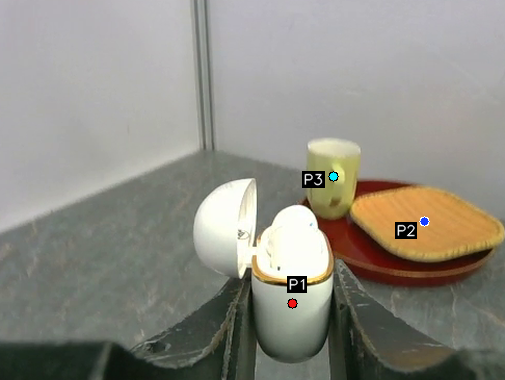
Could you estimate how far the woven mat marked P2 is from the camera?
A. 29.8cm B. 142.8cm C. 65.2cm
C.

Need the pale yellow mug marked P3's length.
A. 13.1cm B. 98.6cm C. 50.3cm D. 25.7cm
A.

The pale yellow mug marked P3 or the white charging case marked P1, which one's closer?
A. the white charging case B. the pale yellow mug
A.

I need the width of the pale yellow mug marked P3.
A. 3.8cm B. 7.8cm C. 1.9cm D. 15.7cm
B.

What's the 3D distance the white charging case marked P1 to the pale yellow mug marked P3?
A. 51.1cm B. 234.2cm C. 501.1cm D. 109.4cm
A.

